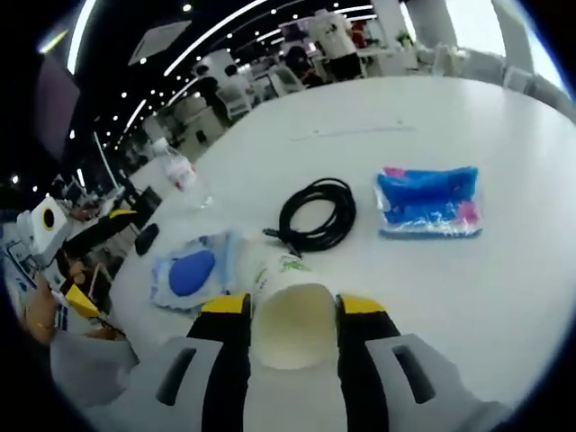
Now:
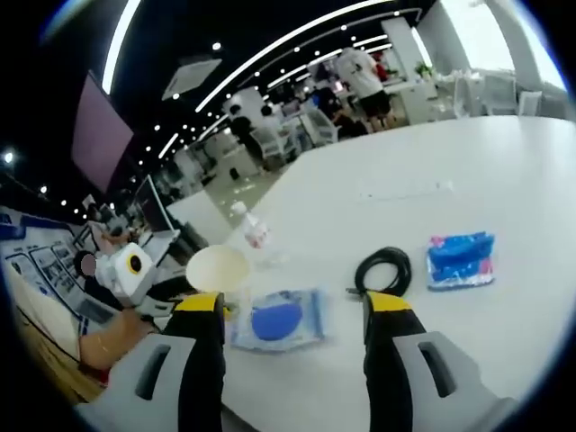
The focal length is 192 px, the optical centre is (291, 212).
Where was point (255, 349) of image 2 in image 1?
[167, 307]
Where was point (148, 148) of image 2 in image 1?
[115, 118]
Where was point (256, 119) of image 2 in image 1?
[223, 78]
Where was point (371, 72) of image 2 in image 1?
[346, 33]
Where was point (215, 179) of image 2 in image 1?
[183, 143]
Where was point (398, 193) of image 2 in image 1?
[349, 128]
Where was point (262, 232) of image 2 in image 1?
[184, 170]
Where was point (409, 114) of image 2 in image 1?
hidden
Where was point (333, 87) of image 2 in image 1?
[306, 48]
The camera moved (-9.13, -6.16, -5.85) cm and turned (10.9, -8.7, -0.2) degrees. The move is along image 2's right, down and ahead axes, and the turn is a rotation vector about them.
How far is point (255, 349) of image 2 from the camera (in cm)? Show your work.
Match in image 1: (167, 307)
Lens distortion: too large to triangulate
Depth ≈ 28.3 cm
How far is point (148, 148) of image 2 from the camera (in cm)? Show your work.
Match in image 1: (115, 118)
Lens distortion: too large to triangulate
Depth ≈ 380.3 cm
